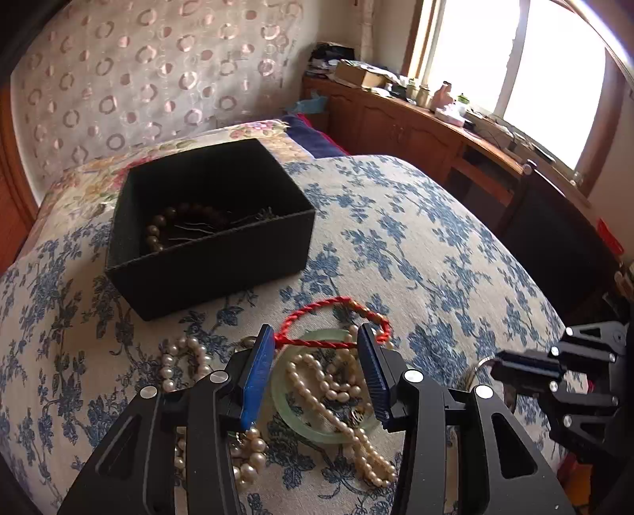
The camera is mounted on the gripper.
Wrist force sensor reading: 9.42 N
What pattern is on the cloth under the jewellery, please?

Blue flowers and leaves

Estimate the camera's range to the point at <191, 133>. Report lengths in mm. Answer in JSON.

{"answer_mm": 1542}

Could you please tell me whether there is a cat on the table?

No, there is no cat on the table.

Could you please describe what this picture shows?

A black gripper with blue-tipped fingers reaches toward bead strands, a red cord and a pale green ring on a floral cloth, with an open black box behind them and a wooden cabinet by a window.

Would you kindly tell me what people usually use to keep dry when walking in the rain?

An umbrella or raincoat

Can you tell how far the black open box near <205, 245> is from the camera in mm? Answer in JSON.

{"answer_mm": 117}

How far into the scene is the wooden sideboard near <436, 131>, counting from the camera in mm? Answer in JSON.

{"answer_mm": 1013}

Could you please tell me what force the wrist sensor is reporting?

9.42 N

